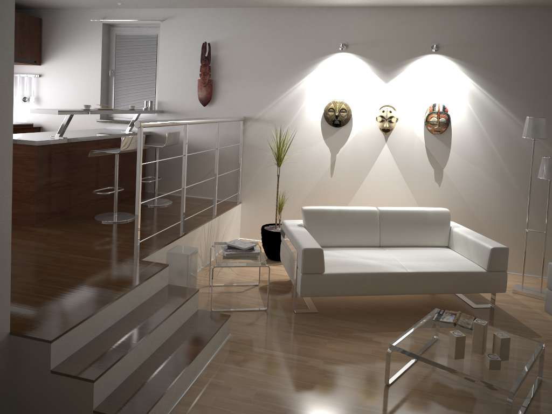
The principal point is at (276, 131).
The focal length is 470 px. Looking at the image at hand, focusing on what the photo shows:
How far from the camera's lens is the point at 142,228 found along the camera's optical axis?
4.39m

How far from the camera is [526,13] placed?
15.9ft

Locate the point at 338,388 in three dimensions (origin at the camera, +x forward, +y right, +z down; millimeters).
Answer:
(2812, 371, 1531)

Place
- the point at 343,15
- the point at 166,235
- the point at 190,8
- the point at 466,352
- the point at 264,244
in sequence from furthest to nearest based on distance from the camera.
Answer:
1. the point at 190,8
2. the point at 343,15
3. the point at 264,244
4. the point at 166,235
5. the point at 466,352

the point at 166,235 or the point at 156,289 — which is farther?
the point at 166,235

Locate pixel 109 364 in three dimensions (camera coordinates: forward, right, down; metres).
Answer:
(2.42, -0.85, 1.19)

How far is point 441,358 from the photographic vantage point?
273 cm

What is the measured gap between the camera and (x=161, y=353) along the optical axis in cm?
282

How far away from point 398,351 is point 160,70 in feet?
14.3

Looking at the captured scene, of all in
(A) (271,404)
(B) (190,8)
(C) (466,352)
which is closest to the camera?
(A) (271,404)

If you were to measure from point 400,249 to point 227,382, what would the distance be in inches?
82.6

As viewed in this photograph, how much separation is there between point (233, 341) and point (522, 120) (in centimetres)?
363

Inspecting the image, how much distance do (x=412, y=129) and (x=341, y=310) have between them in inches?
86.7

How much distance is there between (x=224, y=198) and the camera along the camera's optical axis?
5.83m

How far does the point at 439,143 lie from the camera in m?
5.13

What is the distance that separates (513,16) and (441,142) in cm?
147

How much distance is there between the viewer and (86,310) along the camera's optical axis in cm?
268

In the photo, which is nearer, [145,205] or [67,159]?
[67,159]

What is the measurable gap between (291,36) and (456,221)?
2.77 m

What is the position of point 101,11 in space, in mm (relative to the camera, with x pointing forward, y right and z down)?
(6172, -2280, -1575)

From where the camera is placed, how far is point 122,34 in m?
6.27

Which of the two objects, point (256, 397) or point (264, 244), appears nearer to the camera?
point (256, 397)

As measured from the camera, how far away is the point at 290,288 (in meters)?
4.31
